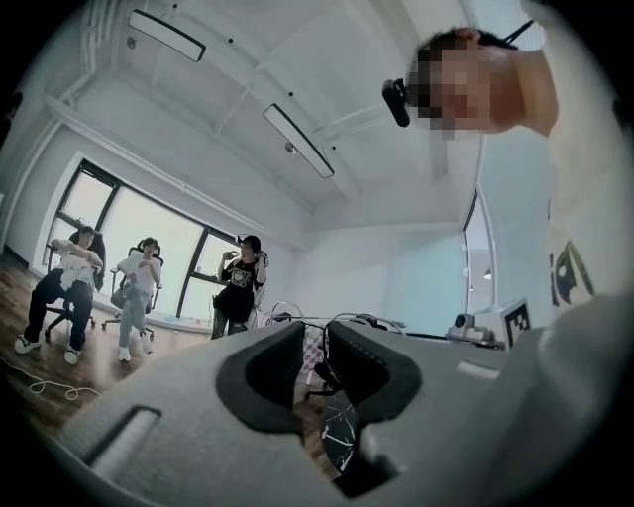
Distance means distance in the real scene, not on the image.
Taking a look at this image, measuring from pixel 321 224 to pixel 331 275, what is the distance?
4.312 ft

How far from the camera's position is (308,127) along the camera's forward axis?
1.825m

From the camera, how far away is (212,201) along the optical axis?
2.030 metres

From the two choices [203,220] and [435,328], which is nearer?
[435,328]

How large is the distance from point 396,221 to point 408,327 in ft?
5.863

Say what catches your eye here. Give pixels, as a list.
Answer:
- glasses (367, 319)

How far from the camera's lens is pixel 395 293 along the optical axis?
2120 millimetres

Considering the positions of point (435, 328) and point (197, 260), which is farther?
point (197, 260)

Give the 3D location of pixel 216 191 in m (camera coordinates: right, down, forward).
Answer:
(-1.707, -1.012, 2.143)

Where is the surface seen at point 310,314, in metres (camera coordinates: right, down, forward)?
(-0.139, 1.223, 2.765)

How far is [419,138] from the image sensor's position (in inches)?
60.53

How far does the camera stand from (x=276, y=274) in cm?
320.1

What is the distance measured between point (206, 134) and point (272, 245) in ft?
8.294

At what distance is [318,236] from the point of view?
11.188 feet

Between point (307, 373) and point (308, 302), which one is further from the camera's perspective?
point (308, 302)

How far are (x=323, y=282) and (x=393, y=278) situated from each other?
51.10 inches

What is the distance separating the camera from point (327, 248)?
314.8cm

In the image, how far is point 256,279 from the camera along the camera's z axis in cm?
150.1
